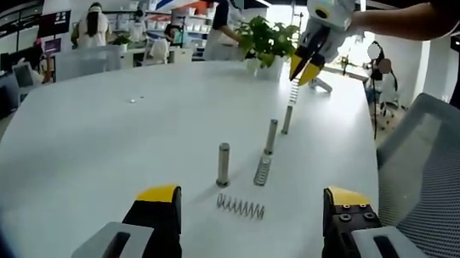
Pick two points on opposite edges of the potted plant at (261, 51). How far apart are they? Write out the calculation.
True size ≈ 26.3 cm
Edges: (256, 73), (269, 24)
Apparent size = √((269 − 256)² + (73 − 24)²) = 51 px
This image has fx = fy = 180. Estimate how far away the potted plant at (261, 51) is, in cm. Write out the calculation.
Distance from the camera = focal length × true size / apparent size = 180 × 26.3 / 51 = 92.8 cm
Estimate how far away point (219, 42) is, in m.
1.53
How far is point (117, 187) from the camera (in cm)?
15.4
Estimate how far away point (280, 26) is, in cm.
83.9
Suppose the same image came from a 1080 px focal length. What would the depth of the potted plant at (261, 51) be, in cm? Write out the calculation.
Distance from the camera = focal length × true size / apparent size = 1080 × 26.3 / 51 = 556.9 cm
